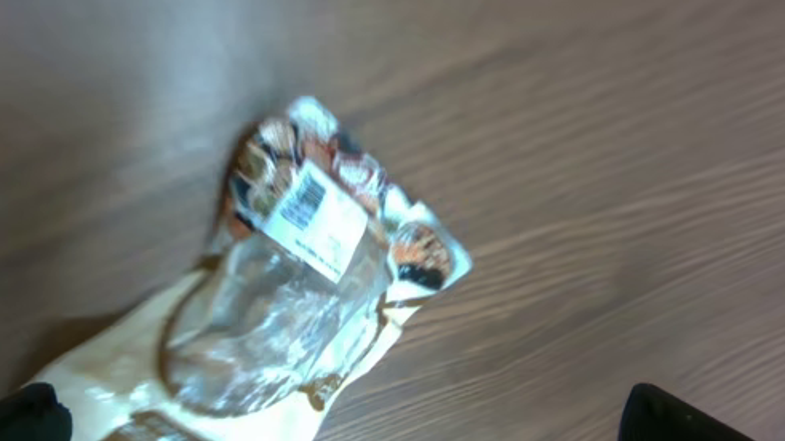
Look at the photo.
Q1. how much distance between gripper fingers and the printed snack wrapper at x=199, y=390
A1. Approximately 16.8cm.

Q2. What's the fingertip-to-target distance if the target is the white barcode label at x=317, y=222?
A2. approx 15.5cm

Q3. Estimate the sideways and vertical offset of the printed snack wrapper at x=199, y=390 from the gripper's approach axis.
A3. Left by 5.6cm / down by 10.5cm.

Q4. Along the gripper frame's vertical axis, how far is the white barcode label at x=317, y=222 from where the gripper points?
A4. Down by 3.2cm.

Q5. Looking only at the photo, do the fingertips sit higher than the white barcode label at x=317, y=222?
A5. No.

